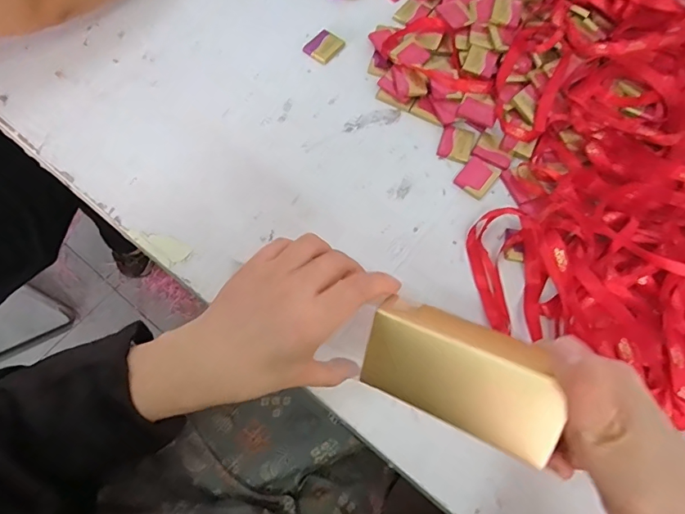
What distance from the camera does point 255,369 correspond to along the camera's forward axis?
0.891 feet

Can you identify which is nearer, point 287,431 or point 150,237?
point 150,237

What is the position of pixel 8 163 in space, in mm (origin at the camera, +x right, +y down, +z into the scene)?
(-480, -135, 623)

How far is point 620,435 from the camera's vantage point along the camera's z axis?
235mm

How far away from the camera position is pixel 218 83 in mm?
487

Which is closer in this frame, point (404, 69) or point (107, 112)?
point (107, 112)

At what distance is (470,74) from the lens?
0.506 metres

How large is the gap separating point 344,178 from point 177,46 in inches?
9.68

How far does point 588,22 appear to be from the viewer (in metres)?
0.552

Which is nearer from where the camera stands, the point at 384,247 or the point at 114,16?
the point at 384,247

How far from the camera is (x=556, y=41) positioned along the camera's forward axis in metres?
0.513

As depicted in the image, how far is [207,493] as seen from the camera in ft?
1.425

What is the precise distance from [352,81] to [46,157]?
32.4 cm

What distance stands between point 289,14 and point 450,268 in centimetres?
34.8

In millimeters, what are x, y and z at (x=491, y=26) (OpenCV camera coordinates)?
(164, -256, 532)

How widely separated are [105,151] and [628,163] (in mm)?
510

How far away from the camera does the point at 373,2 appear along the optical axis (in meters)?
0.562

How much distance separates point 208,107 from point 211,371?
0.311 meters

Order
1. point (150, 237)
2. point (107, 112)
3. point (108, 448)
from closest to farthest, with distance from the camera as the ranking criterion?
point (108, 448) → point (150, 237) → point (107, 112)

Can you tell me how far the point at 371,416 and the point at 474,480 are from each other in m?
0.089

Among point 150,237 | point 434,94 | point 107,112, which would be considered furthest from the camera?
point 434,94

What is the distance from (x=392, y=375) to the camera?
29.4 centimetres

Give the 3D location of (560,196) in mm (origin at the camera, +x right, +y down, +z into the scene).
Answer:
(199, -56, 447)
